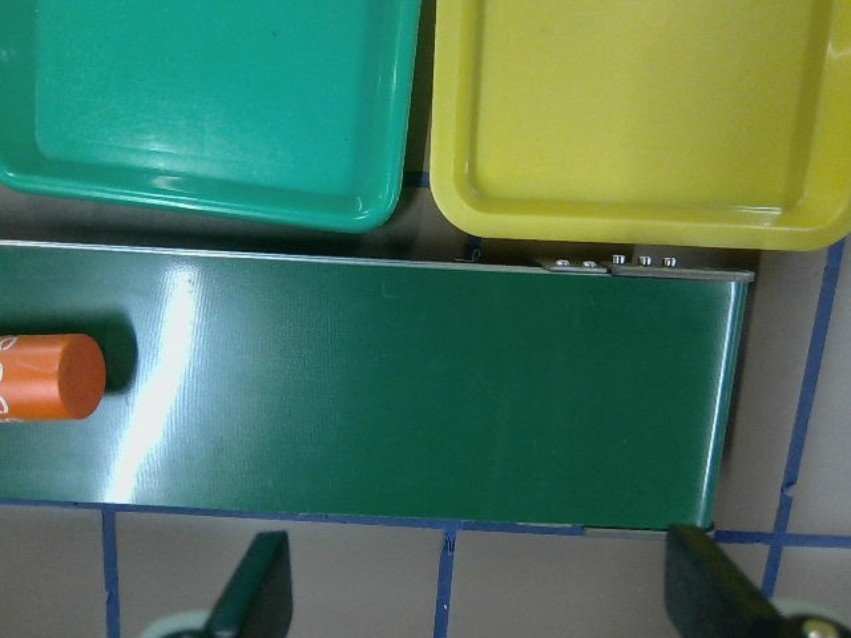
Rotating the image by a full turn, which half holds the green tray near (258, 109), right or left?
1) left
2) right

1

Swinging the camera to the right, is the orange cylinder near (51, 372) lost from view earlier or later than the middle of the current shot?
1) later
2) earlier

2

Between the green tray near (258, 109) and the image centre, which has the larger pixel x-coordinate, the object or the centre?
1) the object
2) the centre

2

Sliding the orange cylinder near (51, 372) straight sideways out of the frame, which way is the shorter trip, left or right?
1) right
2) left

2

